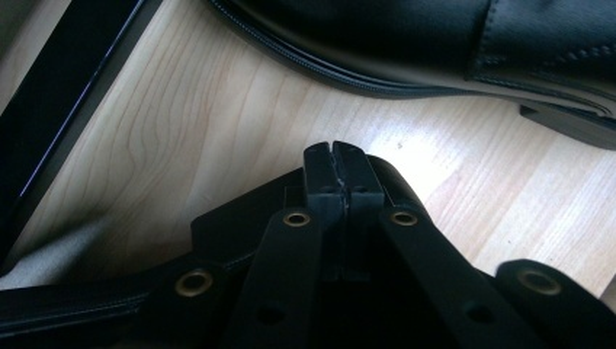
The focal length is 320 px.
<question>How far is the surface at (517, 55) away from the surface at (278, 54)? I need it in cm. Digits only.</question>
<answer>10.1</answer>
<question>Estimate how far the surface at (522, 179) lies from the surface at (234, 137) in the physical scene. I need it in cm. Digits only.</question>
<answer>16.8</answer>
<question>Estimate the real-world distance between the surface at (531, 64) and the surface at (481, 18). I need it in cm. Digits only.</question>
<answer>2.5</answer>
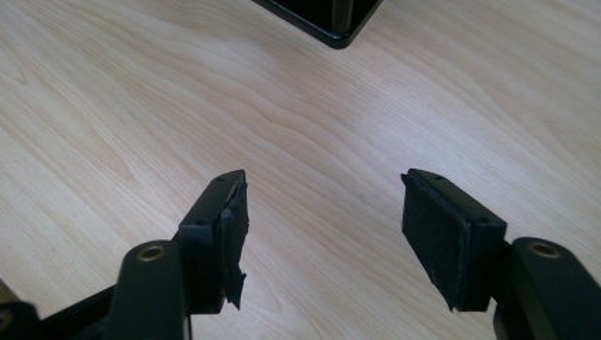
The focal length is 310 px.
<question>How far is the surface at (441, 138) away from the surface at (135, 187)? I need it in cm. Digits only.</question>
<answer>24.4</answer>
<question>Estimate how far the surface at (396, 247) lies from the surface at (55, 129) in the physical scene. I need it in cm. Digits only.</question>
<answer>29.8</answer>
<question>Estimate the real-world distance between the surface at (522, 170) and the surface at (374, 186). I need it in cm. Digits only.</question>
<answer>10.9</answer>
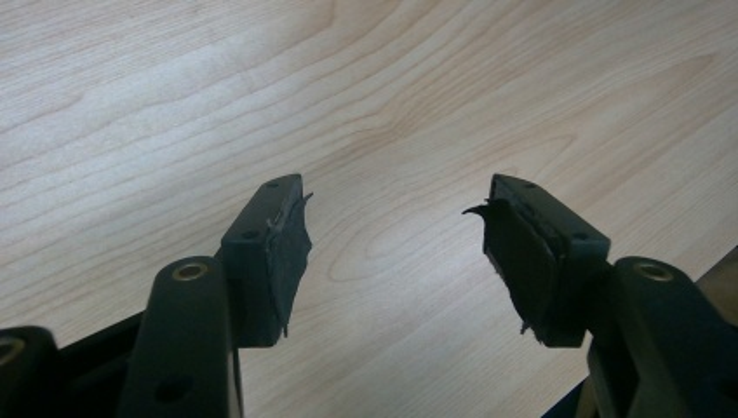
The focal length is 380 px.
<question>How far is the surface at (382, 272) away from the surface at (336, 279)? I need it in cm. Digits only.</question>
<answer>2.4</answer>
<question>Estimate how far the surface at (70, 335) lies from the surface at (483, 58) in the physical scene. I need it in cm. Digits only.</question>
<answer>25.3</answer>
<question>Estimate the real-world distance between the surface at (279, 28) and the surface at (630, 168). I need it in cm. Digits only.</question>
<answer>23.4</answer>
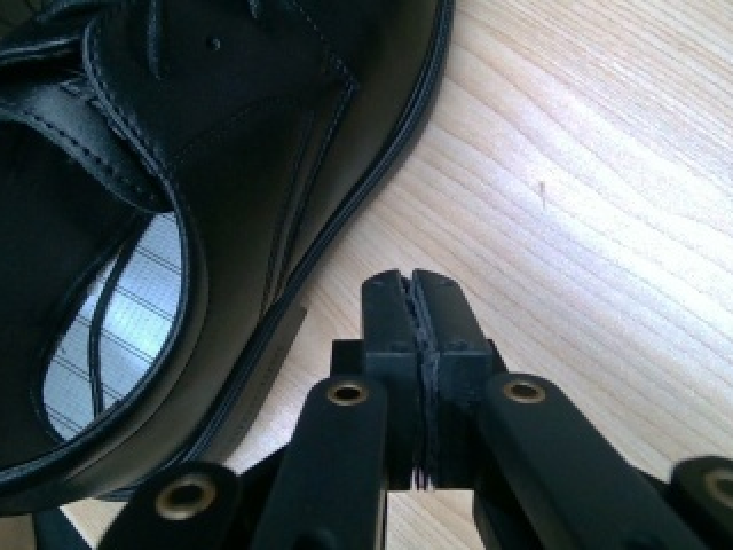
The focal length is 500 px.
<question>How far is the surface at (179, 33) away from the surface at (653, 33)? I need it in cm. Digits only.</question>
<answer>17.4</answer>
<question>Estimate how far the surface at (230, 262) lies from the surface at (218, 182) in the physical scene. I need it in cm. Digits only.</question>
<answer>2.0</answer>
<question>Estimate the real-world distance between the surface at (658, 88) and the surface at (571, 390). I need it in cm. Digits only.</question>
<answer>11.8</answer>
